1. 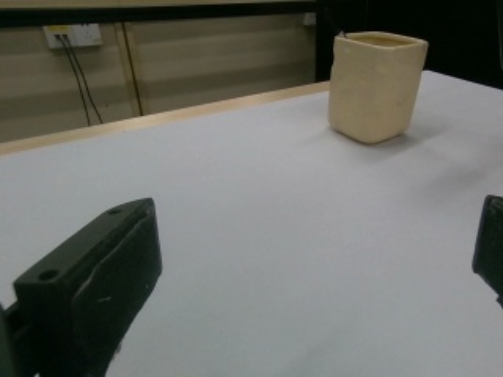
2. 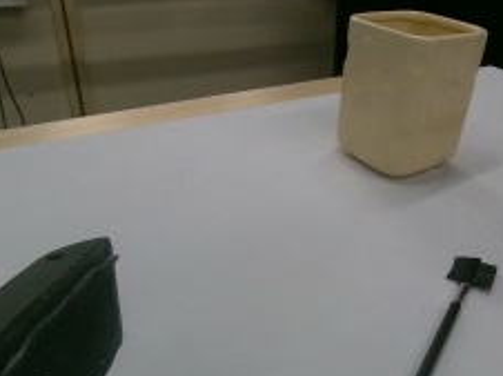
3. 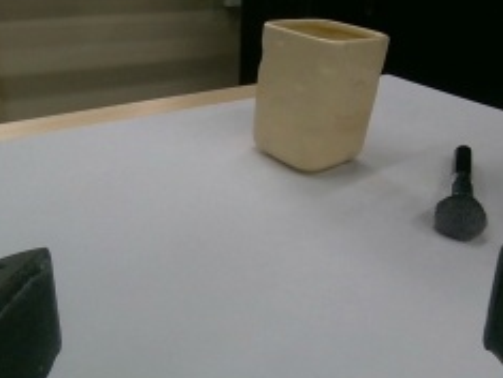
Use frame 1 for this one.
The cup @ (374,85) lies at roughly 35.2cm from the camera.
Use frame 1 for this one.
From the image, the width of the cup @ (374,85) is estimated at 9.7cm.
